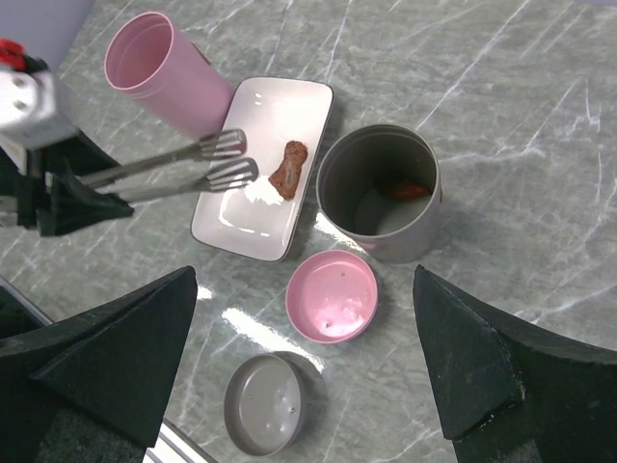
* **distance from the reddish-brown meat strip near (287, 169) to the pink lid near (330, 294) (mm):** 173
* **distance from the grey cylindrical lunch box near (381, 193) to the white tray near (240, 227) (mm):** 193
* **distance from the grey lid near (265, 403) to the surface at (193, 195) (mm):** 314
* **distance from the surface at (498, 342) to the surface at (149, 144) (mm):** 654
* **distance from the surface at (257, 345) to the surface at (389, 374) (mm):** 171
